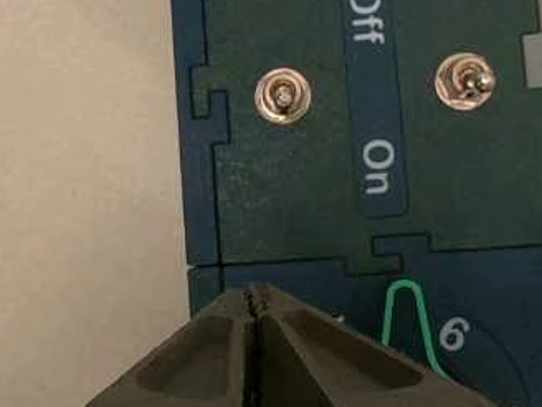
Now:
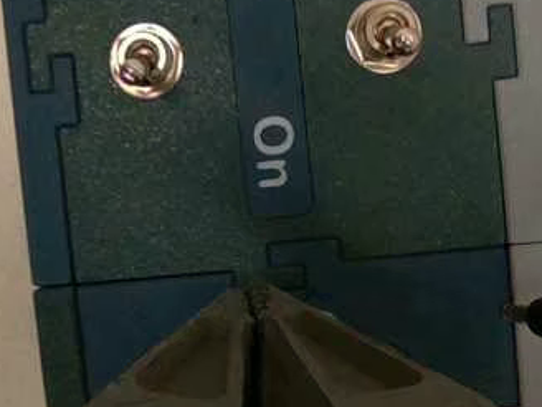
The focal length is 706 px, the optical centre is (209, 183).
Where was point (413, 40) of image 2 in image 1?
[487, 85]
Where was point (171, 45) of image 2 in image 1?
[302, 84]
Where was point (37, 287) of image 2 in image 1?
[191, 266]
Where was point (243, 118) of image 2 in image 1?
[355, 140]
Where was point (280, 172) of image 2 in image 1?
[383, 182]
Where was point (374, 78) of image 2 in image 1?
[456, 113]
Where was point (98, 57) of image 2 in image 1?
[246, 92]
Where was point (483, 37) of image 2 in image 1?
[540, 84]
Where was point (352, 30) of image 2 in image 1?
[440, 77]
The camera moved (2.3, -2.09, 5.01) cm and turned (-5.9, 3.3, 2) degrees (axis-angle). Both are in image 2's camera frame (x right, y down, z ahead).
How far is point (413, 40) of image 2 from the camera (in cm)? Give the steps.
Same point in image 1: (487, 85)
Lens distortion: small
Without the rotation = (487, 85) rotated by (5.9, -3.3, -2) degrees = (441, 3)
Shift in y = 3 - 40 = -37 px
Pixels from centre = 3 - 183 = -180 px
Depth = (focal length · move down - pixels from centre · move ahead) / shift = (706 · (-2.09) - (-180) · 5.01) / (-37) = (-1475.54 - (-901.8)) / (-37) = -573.74 / (-37) = 15.5 cm
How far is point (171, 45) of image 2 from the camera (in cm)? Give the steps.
Same point in image 1: (302, 84)
Lens distortion: small
Without the rotation = (302, 84) rotated by (5.9, -3.3, -2) degrees = (257, 7)
Shift in x = 257 - 171 = 86 px
Pixels from centre = 257 - 209 = 48 px
Depth = (focal length · move right - pixels from centre · move ahead) / shift = (706 · 2.3 - 48 · 5.01) / 86 = (1623.8 - 240.48) / 86 = 1383.32 / 86 = 16.1 cm
